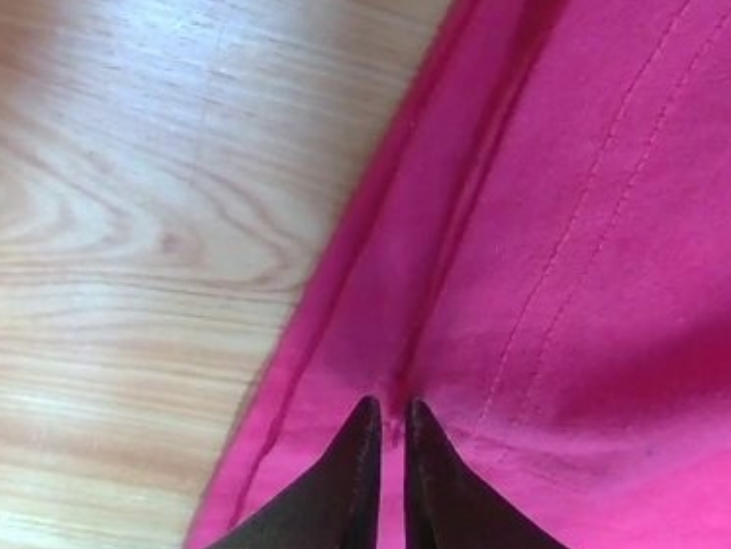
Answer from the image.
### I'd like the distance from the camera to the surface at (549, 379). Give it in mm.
151 mm

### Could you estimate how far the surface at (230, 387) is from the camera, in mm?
159 mm

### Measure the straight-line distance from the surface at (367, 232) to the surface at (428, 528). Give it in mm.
59 mm

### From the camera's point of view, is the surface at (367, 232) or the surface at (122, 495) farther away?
The surface at (122, 495)

